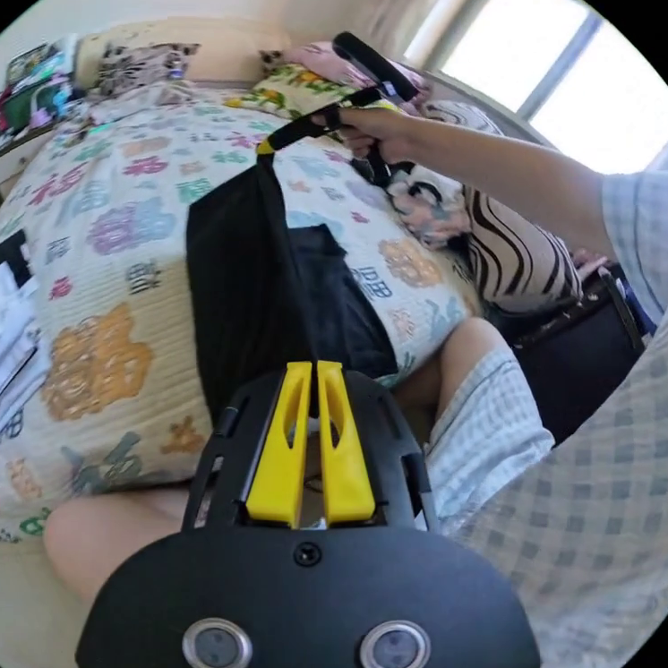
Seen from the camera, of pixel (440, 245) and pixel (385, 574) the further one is pixel (440, 245).
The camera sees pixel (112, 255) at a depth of 31.2 centimetres.
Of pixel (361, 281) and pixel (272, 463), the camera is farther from pixel (361, 281).
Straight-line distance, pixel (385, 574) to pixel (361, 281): 46.4 centimetres.
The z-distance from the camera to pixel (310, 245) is 42.8 centimetres.
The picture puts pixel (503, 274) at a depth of 53.9 centimetres.
